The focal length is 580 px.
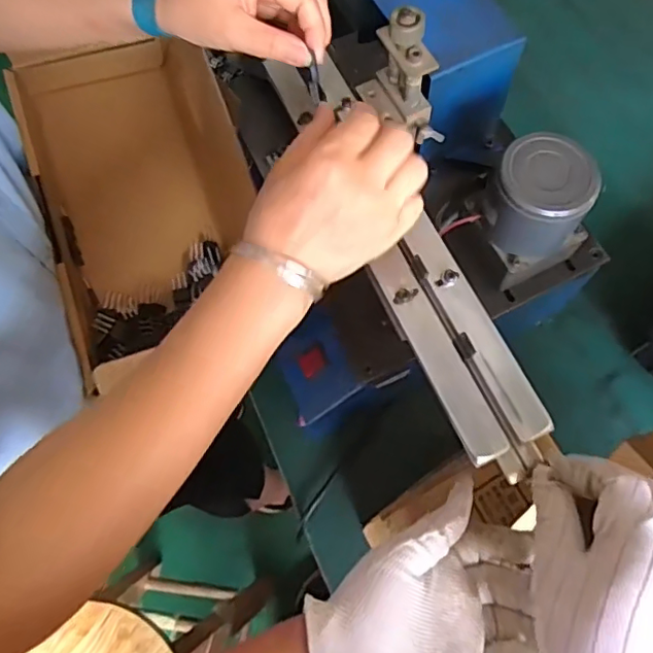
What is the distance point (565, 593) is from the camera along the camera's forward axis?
0.321 m

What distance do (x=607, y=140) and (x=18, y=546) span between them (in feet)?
2.621

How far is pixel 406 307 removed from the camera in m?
0.407

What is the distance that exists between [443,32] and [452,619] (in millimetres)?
436

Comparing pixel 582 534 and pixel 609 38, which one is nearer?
pixel 582 534

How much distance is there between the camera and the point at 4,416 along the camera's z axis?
1.401 feet

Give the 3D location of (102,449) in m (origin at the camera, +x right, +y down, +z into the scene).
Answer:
(-0.106, 0.055, 0.297)

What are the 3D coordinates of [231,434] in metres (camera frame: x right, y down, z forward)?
(-0.146, 0.155, 0.959)

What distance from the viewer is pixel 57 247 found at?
0.526 meters

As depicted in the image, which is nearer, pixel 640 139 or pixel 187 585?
pixel 640 139

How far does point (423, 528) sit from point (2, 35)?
0.506 metres

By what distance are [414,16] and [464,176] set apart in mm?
235

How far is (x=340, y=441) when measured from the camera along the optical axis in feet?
2.271

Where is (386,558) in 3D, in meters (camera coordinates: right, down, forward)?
(0.035, 0.128, 0.368)

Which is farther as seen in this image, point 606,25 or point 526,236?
point 606,25

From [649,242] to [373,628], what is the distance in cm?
63.7

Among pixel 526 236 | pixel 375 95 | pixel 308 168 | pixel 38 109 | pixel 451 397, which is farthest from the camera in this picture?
pixel 38 109

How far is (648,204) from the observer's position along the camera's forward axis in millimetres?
768

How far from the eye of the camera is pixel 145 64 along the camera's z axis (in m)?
0.599

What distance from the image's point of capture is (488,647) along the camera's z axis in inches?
15.99

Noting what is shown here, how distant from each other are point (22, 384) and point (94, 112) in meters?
0.306

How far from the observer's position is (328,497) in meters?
0.682

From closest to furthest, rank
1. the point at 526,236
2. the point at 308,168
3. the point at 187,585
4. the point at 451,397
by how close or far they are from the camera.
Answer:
1. the point at 308,168
2. the point at 451,397
3. the point at 526,236
4. the point at 187,585
